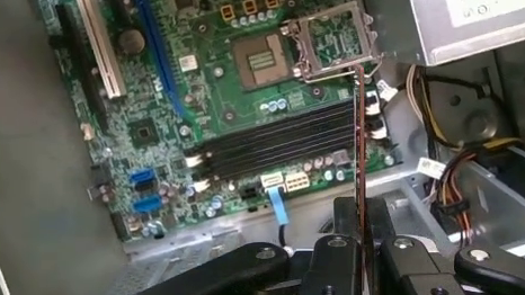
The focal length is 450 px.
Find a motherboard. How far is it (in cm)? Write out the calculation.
Location: (206, 51)
Endpoints: (74, 104), (370, 19)
Size in the image = sqrt((370 - 74)^2 + (104 - 19)^2) = 308 px
Real size: about 25.0 cm
Depth = focal length * real size / size in the image = 450 * 25.0 / 308 = 36.5 cm
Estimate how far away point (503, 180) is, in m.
0.294
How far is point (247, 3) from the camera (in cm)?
35.8
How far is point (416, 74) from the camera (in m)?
0.366
